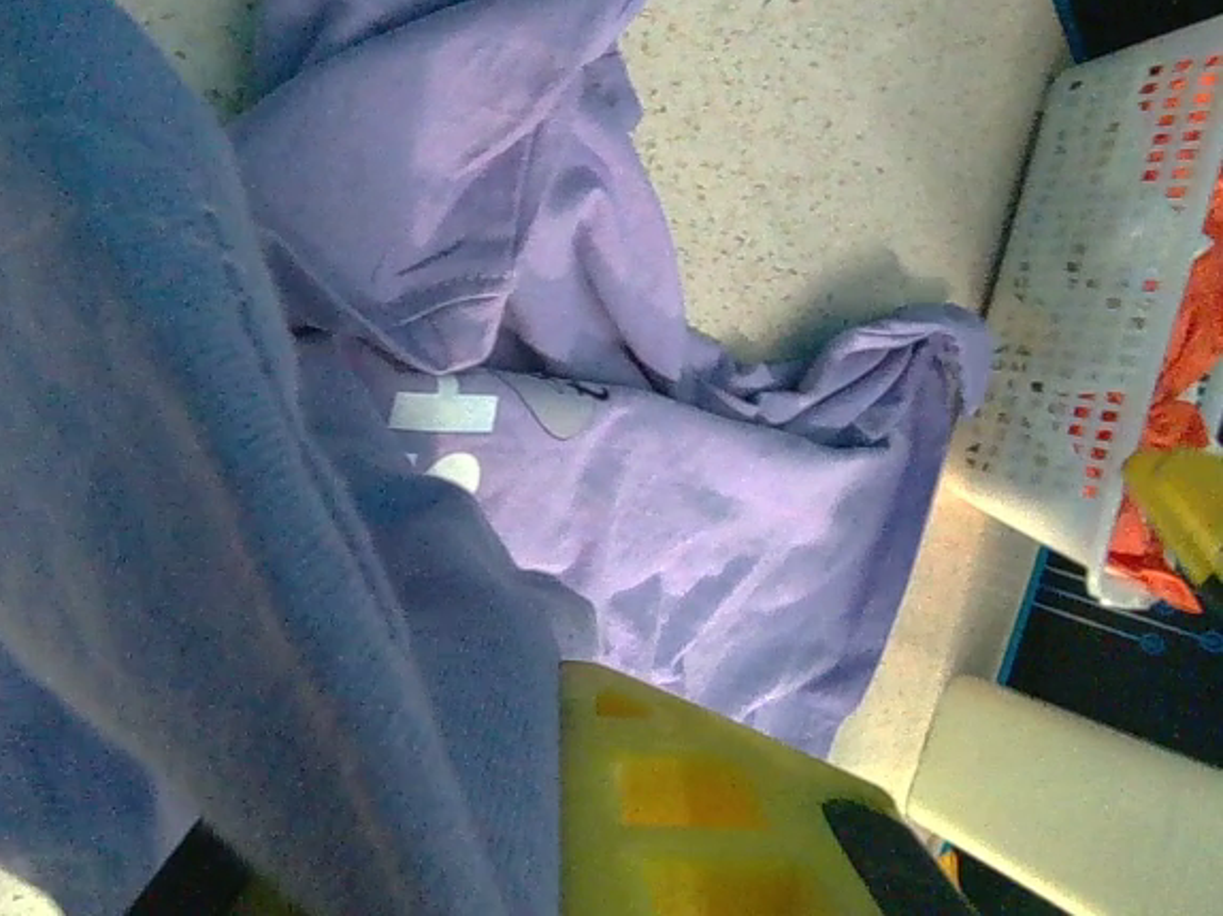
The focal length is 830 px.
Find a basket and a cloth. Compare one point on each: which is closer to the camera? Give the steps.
Basket: pixel (1106, 235), depth: about 46.3 cm
Cloth: pixel (359, 767), depth: about 5.7 cm
Depths: 5.7 < 46.3
Closer: cloth
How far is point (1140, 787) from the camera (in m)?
0.54
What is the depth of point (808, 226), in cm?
36.7
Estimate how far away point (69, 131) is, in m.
0.07
